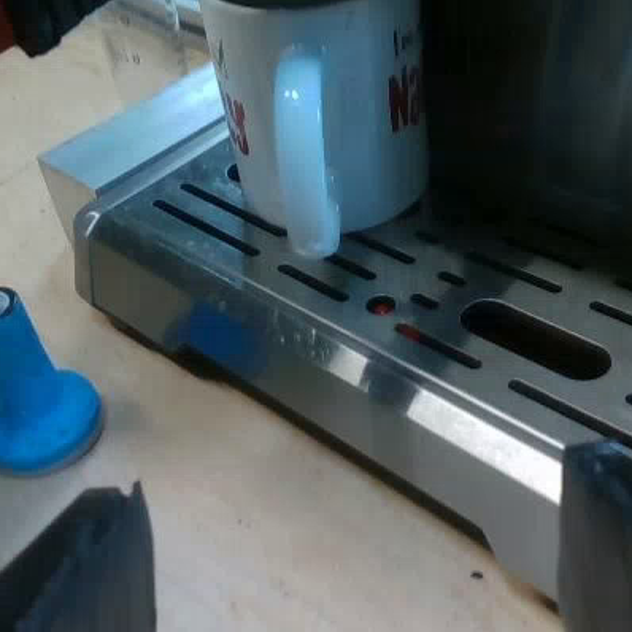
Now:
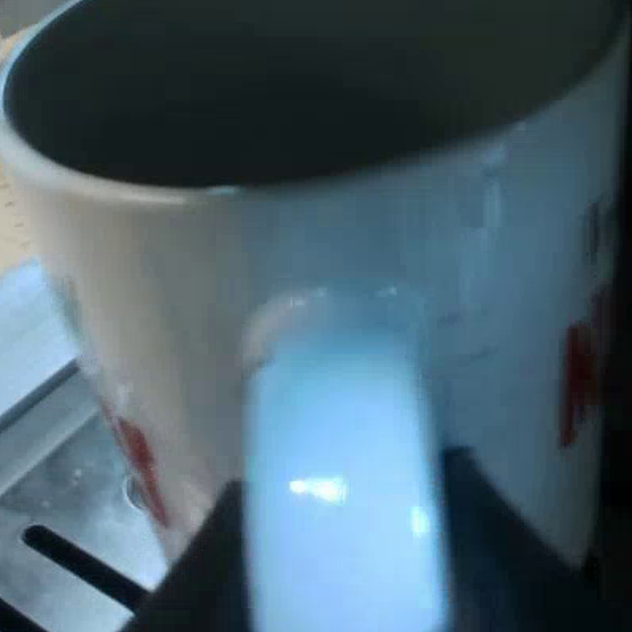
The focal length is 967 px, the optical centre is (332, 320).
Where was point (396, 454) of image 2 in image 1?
[314, 88]
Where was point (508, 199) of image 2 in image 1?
[363, 26]
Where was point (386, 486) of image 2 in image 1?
[310, 95]
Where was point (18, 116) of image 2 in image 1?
out of view
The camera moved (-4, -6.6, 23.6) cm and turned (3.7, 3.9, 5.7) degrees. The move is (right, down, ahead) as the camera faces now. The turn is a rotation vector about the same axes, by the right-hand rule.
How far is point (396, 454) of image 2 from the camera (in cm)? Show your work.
Same point in image 1: (314, 88)
Lens distortion: small
Corrected for the turn = (314, 88) rotated by (-3.7, -3.9, -5.7) degrees = (229, 158)
Shift in y = 158 − 454 = -296 px
Pixels from centre = 158 − 320 = -162 px
Depth = (focal length × move down − pixels from centre × move ahead) / shift = (967 × (-6.6) − (-162) × 23.6) / (-296) = (-6382.2 − (-3823.2)) / (-296) = -2559 / (-296) = 8.6 cm
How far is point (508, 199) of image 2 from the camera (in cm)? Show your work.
Same point in image 1: (363, 26)
Lens distortion: small
Corrected for the turn = (363, 26) rotated by (-3.7, -3.9, -5.7) degrees = (271, 94)
Shift in x = 271 − 508 = -237 px
Pixels from centre = 271 − 332 = -61 px
Depth = (focal length × move right − pixels from centre × move ahead) / shift = (967 × (-4) − (-61) × 23.6) / (-237) = (-3868 − (-1439.6)) / (-237) = -2428.4 / (-237) = 10.2 cm
